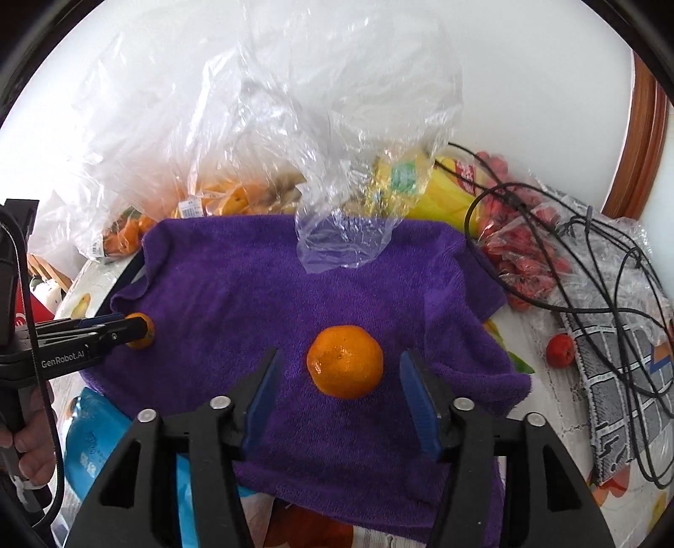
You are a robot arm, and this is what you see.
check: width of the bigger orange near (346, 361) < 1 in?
no
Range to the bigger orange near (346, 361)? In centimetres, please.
12.9 cm
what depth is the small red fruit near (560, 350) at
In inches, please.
5.5 in
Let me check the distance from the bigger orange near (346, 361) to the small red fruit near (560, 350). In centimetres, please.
16.2 cm
